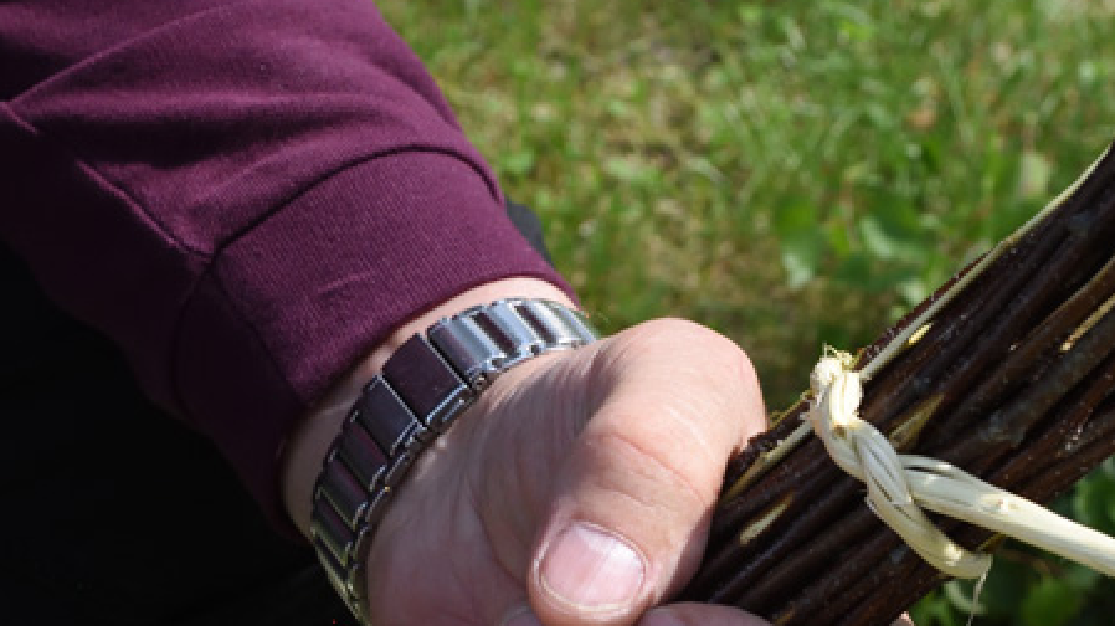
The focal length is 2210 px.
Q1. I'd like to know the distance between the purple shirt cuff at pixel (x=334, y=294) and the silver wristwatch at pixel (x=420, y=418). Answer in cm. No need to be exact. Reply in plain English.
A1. The silver wristwatch at pixel (x=420, y=418) lies at a distance from the purple shirt cuff at pixel (x=334, y=294) of about 3 centimetres.

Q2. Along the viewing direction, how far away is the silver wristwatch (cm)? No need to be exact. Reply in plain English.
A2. From the look of it, the silver wristwatch is 41 centimetres from the camera.

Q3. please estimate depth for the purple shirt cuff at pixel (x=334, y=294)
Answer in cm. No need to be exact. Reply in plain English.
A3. The purple shirt cuff at pixel (x=334, y=294) is at a depth of 41 centimetres.

